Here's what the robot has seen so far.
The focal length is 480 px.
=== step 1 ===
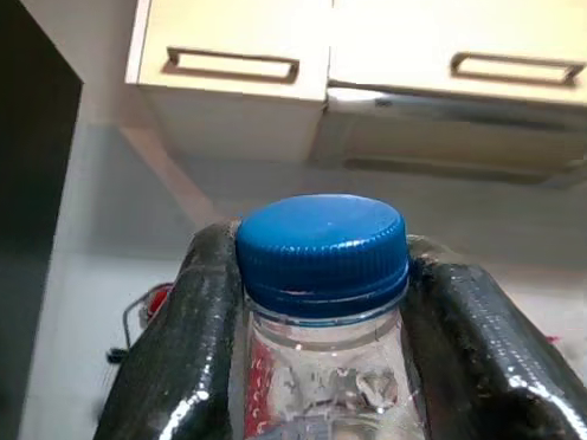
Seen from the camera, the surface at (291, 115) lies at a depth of 806 mm.
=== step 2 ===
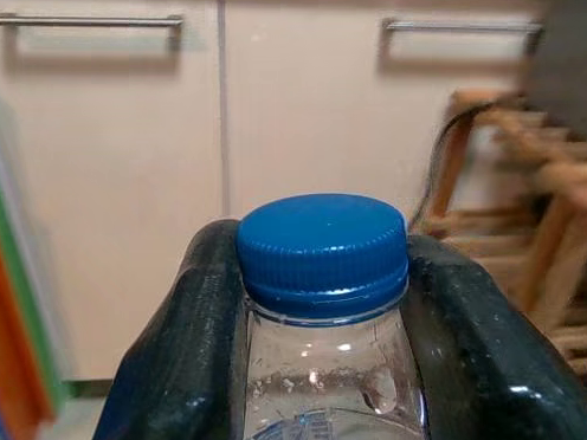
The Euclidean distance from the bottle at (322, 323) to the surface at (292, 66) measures 532 mm.
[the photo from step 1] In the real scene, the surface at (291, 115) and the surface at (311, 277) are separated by 757 mm, point to point.
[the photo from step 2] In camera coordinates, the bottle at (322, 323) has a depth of 77 mm.
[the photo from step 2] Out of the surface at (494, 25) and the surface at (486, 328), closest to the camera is the surface at (486, 328).
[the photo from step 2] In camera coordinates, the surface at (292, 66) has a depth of 568 mm.
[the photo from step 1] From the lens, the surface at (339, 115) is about 793 mm away.
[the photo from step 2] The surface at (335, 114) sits 606 mm from the camera.
